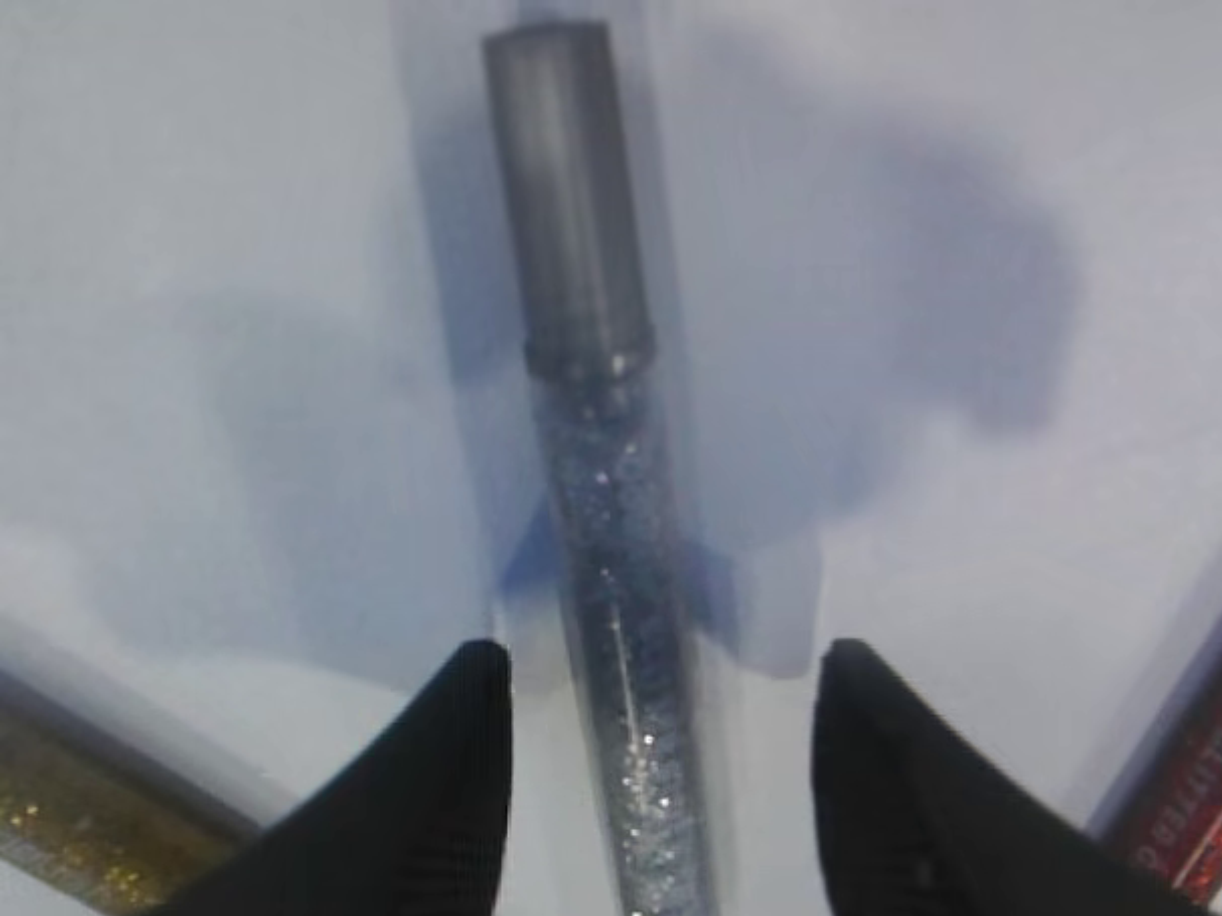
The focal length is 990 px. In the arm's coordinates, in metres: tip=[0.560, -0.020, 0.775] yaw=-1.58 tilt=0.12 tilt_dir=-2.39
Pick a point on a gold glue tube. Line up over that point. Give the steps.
Gold glue tube: pixel (71, 816)
Spot straight below the gripper: (663, 707)
Offset right in the image: about -0.069 m
Offset up in the image: about -0.009 m
Image right, in the arm's axes = (cos(yaw), sin(yaw)) = (cos(-1.58), sin(-1.58)) = (-0.009, -1.000)
Image up, in the arm's axes = (-sin(yaw), cos(yaw)) = (1.000, -0.009)
Move = offset right * image right + offset up * image up = -0.069 * (-0.009, -1.000) + (-0.009) * (1.000, -0.009) = (-0.008, 0.069) m
New position = tip + move = (0.560, -0.020) + (-0.008, 0.069) = (0.552, 0.049) m
Length of the move = sqrt((-0.008)^2 + 0.069^2) = 0.069 m
Lined up before moving (within 0.02 m)? 0.069 >= 0.02, so no
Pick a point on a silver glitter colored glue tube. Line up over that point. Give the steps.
Silver glitter colored glue tube: pixel (588, 423)
Spot straight below the gripper: (663, 707)
Offset right in the image: about -0.008 m
Offset up in the image: about 0.038 m
Image right, in the arm's axes = (cos(yaw), sin(yaw)) = (cos(-1.58), sin(-1.58)) = (-0.009, -1.000)
Image up, in the arm's axes = (-sin(yaw), cos(yaw)) = (1.000, -0.009)
Move = offset right * image right + offset up * image up = -0.008 * (-0.009, -1.000) + 0.038 * (1.000, -0.009) = (0.038, 0.008) m
New position = tip + move = (0.560, -0.020) + (0.038, 0.008) = (0.598, -0.012) m
Length of the move = sqrt(0.038^2 + 0.008^2) = 0.039 m
Lined up before moving (within 0.02 m)? 0.039 >= 0.02, so no
